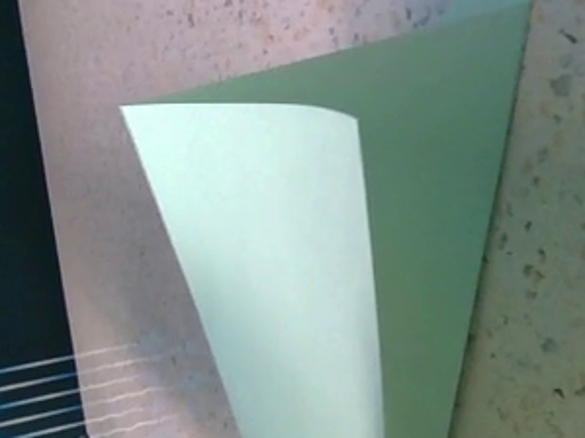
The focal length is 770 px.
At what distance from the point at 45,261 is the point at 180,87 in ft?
1.739

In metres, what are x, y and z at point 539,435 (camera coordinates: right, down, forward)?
(0.044, 0.039, 0.131)

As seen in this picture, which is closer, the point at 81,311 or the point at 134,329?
the point at 134,329

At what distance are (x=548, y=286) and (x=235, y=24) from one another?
147 mm

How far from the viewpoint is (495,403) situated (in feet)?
0.467

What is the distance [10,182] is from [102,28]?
0.397 meters

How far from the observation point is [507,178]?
13.2 cm

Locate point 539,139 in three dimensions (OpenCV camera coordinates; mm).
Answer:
(40, -13, 124)

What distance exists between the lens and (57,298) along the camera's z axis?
0.792 metres

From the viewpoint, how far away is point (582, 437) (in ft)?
0.398

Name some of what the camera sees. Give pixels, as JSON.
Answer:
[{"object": "paper", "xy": [335, 311]}]

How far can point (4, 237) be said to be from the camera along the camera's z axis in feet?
2.517

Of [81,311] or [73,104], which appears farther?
[81,311]

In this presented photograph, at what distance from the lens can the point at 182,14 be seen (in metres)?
0.286

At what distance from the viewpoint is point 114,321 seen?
0.514 meters

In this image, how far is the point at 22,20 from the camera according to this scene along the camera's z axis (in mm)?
701

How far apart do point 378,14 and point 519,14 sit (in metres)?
0.046
